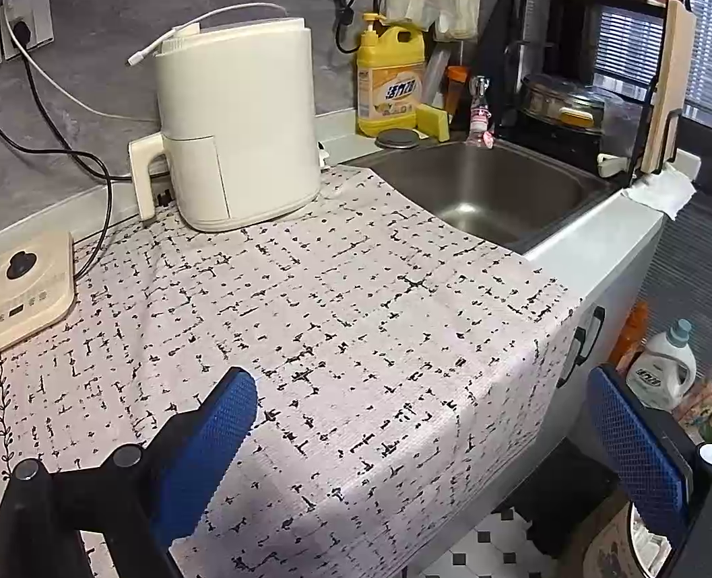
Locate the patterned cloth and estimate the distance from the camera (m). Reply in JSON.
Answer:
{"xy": [318, 308], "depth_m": 0.412}

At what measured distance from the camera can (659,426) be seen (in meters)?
0.073

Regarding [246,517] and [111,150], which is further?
[111,150]

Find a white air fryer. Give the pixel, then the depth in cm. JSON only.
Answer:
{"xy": [238, 120], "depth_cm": 43.7}

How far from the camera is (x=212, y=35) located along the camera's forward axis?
0.373 meters

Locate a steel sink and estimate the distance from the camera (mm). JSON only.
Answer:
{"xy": [487, 187], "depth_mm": 776}

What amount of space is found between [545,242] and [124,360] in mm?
493

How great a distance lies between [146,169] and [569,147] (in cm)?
70.4

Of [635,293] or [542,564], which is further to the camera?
[542,564]

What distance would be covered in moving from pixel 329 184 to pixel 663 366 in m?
0.856

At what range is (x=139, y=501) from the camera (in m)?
0.065

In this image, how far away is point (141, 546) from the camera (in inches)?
2.13

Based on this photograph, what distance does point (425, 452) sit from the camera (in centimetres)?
30.1

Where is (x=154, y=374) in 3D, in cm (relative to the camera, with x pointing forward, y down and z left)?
(34.7, 8.1, 18.8)

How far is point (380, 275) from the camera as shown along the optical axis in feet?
1.460

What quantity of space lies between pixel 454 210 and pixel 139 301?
2.001 ft

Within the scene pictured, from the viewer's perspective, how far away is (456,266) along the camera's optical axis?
440 millimetres

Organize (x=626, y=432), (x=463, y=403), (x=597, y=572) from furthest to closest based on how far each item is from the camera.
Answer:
(x=597, y=572)
(x=463, y=403)
(x=626, y=432)

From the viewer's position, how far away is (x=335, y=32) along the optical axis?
670mm

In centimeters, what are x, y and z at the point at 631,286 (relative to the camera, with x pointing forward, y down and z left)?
(63.0, 0.4, -49.3)
